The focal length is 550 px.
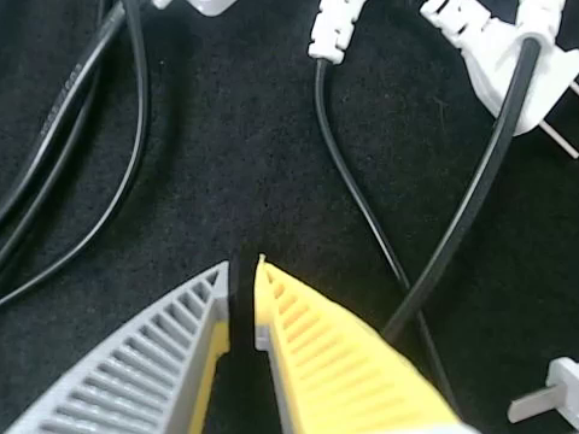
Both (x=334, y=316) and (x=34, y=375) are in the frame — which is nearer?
(x=334, y=316)

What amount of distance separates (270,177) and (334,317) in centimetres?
4.2

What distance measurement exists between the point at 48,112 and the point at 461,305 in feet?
0.36

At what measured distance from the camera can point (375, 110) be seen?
0.14 m

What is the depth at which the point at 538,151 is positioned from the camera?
0.455ft

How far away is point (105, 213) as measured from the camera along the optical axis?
129 millimetres

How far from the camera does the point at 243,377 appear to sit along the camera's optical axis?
0.13 metres

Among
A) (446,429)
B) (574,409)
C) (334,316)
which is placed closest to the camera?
(446,429)

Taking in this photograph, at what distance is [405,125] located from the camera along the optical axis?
13.6 cm

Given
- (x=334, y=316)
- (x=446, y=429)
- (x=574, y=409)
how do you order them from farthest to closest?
1. (x=574, y=409)
2. (x=334, y=316)
3. (x=446, y=429)

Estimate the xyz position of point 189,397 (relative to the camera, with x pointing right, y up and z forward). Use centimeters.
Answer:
(-1.7, -3.1, 9.5)

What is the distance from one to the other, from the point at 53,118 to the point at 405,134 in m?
0.08

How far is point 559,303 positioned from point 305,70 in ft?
0.27

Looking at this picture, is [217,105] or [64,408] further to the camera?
[217,105]

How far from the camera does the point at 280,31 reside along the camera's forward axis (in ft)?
0.44

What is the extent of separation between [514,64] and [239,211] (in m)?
0.07

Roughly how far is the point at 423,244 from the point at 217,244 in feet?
0.16

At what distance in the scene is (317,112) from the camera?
0.13 metres

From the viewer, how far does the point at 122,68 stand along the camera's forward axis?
5.17 inches

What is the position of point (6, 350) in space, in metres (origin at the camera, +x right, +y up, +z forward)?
(-0.067, -0.031, 0.128)

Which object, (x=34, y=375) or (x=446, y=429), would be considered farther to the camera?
(x=34, y=375)

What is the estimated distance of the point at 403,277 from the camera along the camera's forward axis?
0.13 m

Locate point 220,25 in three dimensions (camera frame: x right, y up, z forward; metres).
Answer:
(-0.017, 0.047, 0.134)
